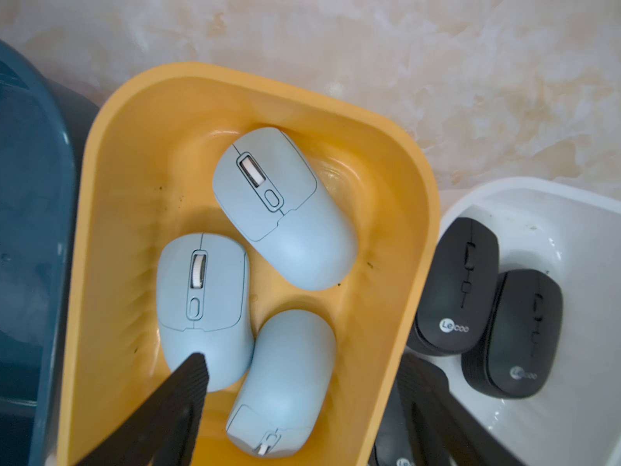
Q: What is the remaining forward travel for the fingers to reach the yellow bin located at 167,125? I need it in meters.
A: 0.091 meters.
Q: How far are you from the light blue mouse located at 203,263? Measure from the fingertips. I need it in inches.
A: 3.7 inches, roughly.
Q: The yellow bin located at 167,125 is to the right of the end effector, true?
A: No
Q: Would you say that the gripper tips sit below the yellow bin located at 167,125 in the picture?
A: Yes.
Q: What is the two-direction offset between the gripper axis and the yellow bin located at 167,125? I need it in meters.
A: Shift 0.077 meters to the left and 0.070 meters up.
